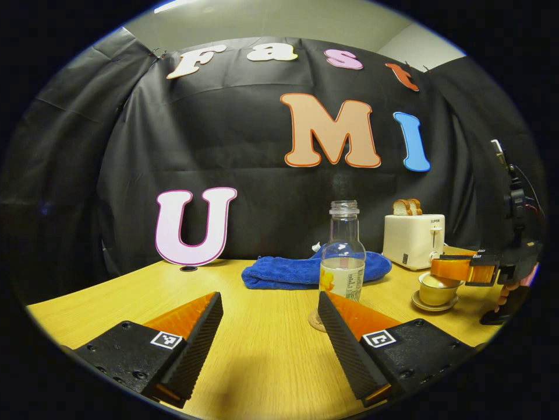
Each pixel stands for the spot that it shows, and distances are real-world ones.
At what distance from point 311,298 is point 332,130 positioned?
0.571 metres

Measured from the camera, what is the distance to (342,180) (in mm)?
574

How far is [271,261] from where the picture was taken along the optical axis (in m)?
0.443

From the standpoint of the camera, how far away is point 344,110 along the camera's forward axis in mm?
572

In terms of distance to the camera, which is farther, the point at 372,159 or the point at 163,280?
the point at 372,159

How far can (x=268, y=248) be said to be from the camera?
56.7 cm

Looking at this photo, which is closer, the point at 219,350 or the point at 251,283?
the point at 219,350

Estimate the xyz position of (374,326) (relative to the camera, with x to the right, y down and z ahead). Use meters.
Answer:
(0.058, 0.078, 0.079)

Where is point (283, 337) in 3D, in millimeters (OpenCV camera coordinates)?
(8, 185, 187)

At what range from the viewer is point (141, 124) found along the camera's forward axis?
54.0cm

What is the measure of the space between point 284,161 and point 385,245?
451 mm

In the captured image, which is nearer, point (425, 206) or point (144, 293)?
point (144, 293)

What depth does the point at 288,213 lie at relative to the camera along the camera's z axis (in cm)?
56.7

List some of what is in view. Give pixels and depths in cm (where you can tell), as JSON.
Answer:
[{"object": "coaster", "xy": [315, 321], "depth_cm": 21.7}, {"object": "teacup", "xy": [435, 290]}, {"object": "bottle", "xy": [342, 256], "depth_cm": 20.9}]

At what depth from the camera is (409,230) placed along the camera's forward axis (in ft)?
1.295

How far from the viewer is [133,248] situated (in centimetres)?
52.2

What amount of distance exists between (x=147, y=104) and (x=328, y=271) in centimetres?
95.3

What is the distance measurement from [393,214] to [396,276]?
0.245 m
